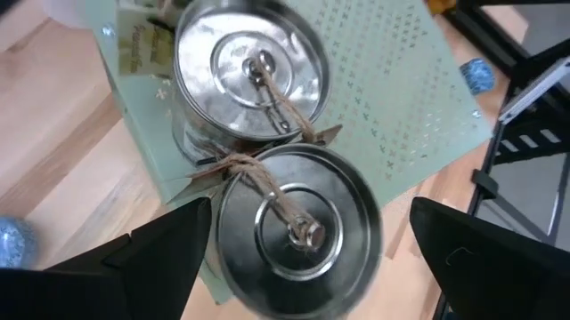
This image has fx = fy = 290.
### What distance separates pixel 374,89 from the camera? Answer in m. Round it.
0.29

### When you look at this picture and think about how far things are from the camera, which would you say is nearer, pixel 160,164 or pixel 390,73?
pixel 160,164

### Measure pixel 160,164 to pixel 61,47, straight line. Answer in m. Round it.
0.26

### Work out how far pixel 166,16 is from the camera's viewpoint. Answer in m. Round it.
0.14

